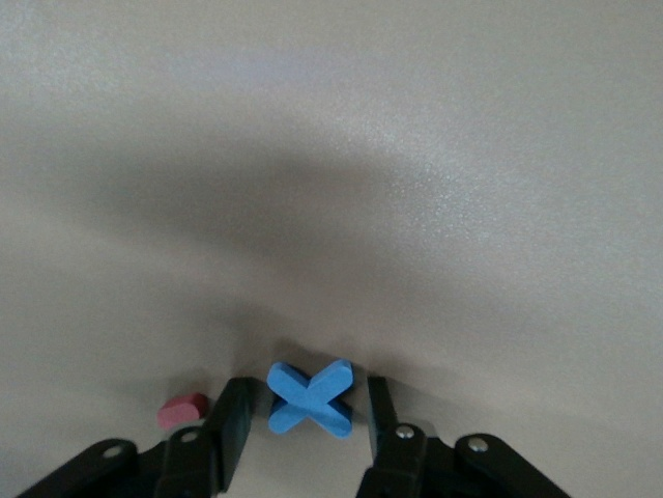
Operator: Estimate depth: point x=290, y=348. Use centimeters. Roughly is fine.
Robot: I'd estimate 15 cm.
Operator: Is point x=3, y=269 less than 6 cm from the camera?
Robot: No
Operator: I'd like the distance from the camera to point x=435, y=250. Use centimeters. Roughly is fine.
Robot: Its depth is about 14 cm.
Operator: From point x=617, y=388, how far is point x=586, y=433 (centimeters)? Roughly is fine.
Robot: I get 2 cm.
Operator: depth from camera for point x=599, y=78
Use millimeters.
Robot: 133 mm from the camera.
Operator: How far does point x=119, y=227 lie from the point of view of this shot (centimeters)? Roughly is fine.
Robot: It's roughly 14 cm from the lens.
